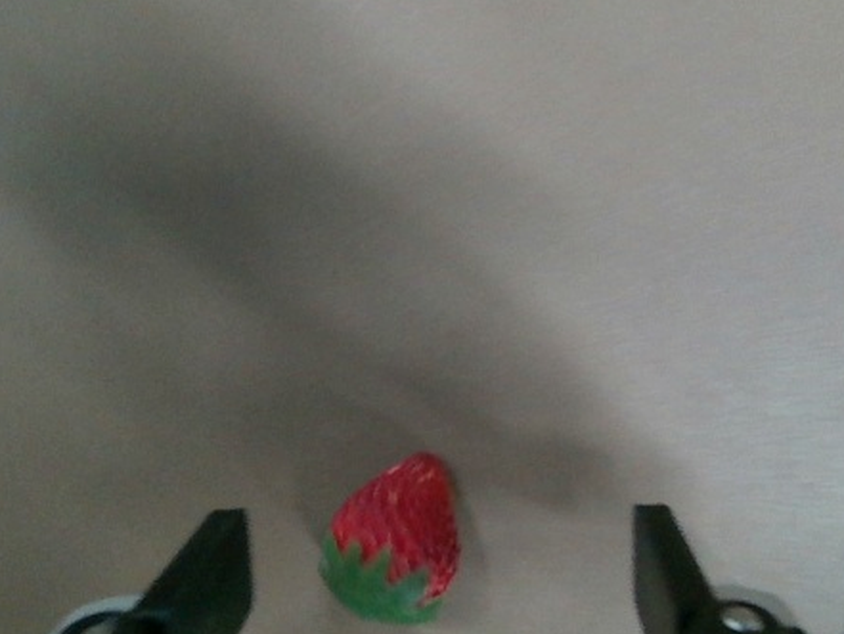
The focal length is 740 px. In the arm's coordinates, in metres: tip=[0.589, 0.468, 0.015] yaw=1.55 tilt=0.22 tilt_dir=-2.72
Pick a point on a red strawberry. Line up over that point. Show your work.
Red strawberry: pixel (391, 560)
Going straight down, the gripper lands at: (442, 526)
Gap right in the picture ≈ -0.010 m
Gap up in the picture ≈ -0.005 m
Picture right, in the arm's axes = (cos(yaw), sin(yaw)) = (cos(1.55), sin(1.55)) = (0.021, 1.000)
Picture up, in the arm's axes = (-sin(yaw), cos(yaw)) = (-1.000, 0.021)
Move = gap right × picture right + gap up × picture up = -0.010 × (0.021, 1.000) + (-0.005) × (-1.000, 0.021) = (0.005, -0.010) m
Goal = tip + move = (0.589, 0.468) + (0.005, -0.010) = (0.594, 0.458) m
Distance to move = √(0.005² + (-0.010)²) = 0.011 m
Lined up already (within 0.02 m)? 0.011 < 0.02, so yes
